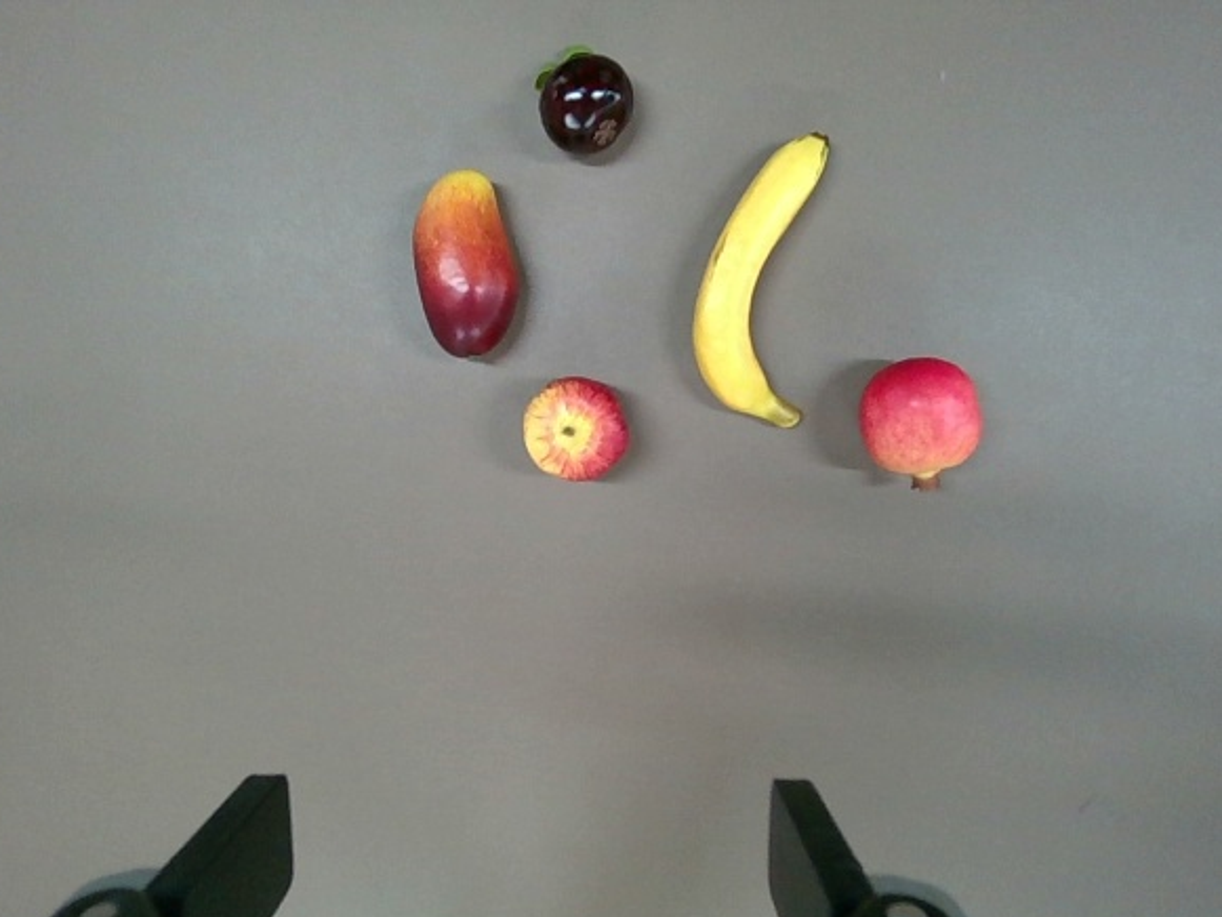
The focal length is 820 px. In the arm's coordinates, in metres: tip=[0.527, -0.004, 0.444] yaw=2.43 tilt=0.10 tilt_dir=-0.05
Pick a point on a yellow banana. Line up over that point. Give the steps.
Yellow banana: pixel (747, 276)
Spot straight below the gripper: (615, 506)
Offset right in the picture ≈ 0.090 m
Offset up in the picture ≈ 0.158 m
Picture right, in the arm's axes = (cos(yaw), sin(yaw)) = (cos(2.43), sin(2.43)) = (-0.757, 0.653)
Picture up, in the arm's axes = (-sin(yaw), cos(yaw)) = (-0.653, -0.757)
Move = offset right × picture right + offset up × picture up = 0.090 × (-0.757, 0.653) + 0.158 × (-0.653, -0.757) = (-0.171, -0.061) m
New position = tip + move = (0.527, -0.004) + (-0.171, -0.061) = (0.356, -0.065) m
Distance to move = √((-0.171)² + (-0.061)²) = 0.182 m
Lined up before moving (within 0.02 m)? 0.182 ≥ 0.02, so no
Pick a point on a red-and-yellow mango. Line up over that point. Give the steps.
Red-and-yellow mango: pixel (465, 261)
Spot straight below the gripper: (615, 506)
Offset right in the picture ≈ -0.094 m
Offset up in the picture ≈ 0.170 m
Picture right, in the arm's axes = (cos(yaw), sin(yaw)) = (cos(2.43), sin(2.43)) = (-0.757, 0.653)
Picture up, in the arm's axes = (-sin(yaw), cos(yaw)) = (-0.653, -0.757)
Move = offset right × picture right + offset up × picture up = -0.094 × (-0.757, 0.653) + 0.170 × (-0.653, -0.757) = (-0.040, -0.190) m
New position = tip + move = (0.527, -0.004) + (-0.040, -0.190) = (0.487, -0.194) m
Distance to move = √((-0.040)² + (-0.190)²) = 0.194 m
Lined up before moving (within 0.02 m)? 0.194 ≥ 0.02, so no
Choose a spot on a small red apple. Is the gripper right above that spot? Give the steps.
Small red apple: pixel (575, 428)
Spot straight below the gripper: (615, 506)
Offset right in the picture ≈ -0.024 m
Offset up in the picture ≈ 0.061 m
Picture right, in the arm's axes = (cos(yaw), sin(yaw)) = (cos(2.43), sin(2.43)) = (-0.757, 0.653)
Picture up, in the arm's axes = (-sin(yaw), cos(yaw)) = (-0.653, -0.757)
Move = offset right × picture right + offset up × picture up = -0.024 × (-0.757, 0.653) + 0.061 × (-0.653, -0.757) = (-0.022, -0.062) m
New position = tip + move = (0.527, -0.004) + (-0.022, -0.062) = (0.505, -0.066) m
Distance to move = √((-0.022)² + (-0.062)²) = 0.066 m
Lined up (within 0.02 m)? 0.066 ≥ 0.02, so no
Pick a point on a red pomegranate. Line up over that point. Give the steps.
Red pomegranate: pixel (922, 417)
Spot straight below the gripper: (615, 506)
Offset right in the picture ≈ 0.194 m
Offset up in the picture ≈ 0.066 m
Picture right, in the arm's axes = (cos(yaw), sin(yaw)) = (cos(2.43), sin(2.43)) = (-0.757, 0.653)
Picture up, in the arm's axes = (-sin(yaw), cos(yaw)) = (-0.653, -0.757)
Move = offset right × picture right + offset up × picture up = 0.194 × (-0.757, 0.653) + 0.066 × (-0.653, -0.757) = (-0.190, 0.077) m
New position = tip + move = (0.527, -0.004) + (-0.190, 0.077) = (0.337, 0.073) m
Distance to move = √((-0.190)² + 0.077²) = 0.205 m
Lined up before moving (within 0.02 m)? 0.205 ≥ 0.02, so no
